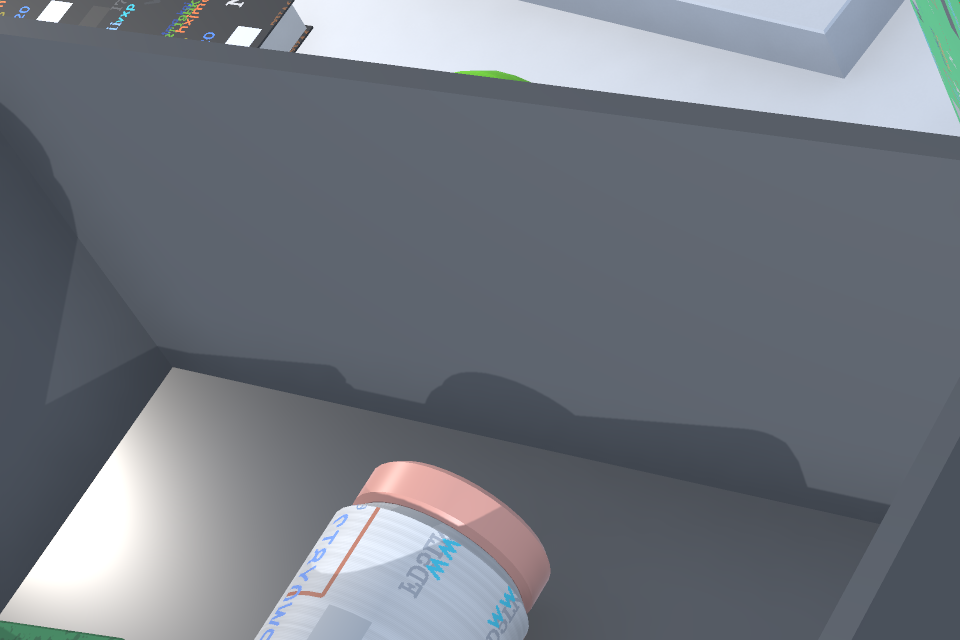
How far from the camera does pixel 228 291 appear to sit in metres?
0.920

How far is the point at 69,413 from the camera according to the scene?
37.61 inches

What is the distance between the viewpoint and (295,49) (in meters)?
1.087

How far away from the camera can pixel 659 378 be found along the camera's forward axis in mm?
821

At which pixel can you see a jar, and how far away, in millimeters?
(416, 565), 799 millimeters

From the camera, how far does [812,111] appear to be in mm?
952

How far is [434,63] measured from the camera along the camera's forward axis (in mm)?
1049

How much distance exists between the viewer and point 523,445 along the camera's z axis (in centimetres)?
90.0

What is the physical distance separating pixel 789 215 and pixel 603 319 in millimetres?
103

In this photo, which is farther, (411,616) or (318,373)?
(318,373)

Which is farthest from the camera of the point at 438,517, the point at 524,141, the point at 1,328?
the point at 1,328

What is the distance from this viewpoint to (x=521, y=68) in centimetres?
102.7

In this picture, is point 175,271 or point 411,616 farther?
point 175,271

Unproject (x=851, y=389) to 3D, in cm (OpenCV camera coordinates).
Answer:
(9.9, 1.9, 77.1)

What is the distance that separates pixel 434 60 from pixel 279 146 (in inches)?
9.14

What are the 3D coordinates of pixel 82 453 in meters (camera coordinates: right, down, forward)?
(-0.133, 0.045, 0.963)

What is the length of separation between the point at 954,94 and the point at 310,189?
19.7cm

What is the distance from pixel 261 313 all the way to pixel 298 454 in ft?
0.164
